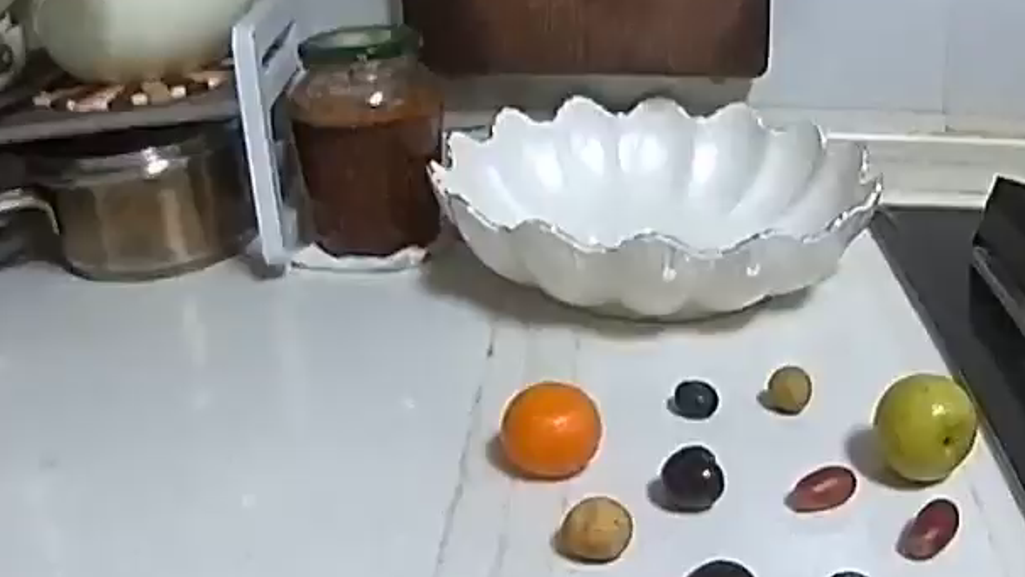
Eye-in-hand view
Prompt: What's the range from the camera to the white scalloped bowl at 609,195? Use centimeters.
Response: Roughly 73.9 cm from the viewpoint.

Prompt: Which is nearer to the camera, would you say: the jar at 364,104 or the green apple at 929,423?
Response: It's the green apple.

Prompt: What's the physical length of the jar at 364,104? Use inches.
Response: I'd say 6.0 in.

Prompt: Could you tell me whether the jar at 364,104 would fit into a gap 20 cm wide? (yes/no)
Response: yes

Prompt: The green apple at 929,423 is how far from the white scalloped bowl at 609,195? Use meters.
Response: Roughly 0.364 m in a straight line.

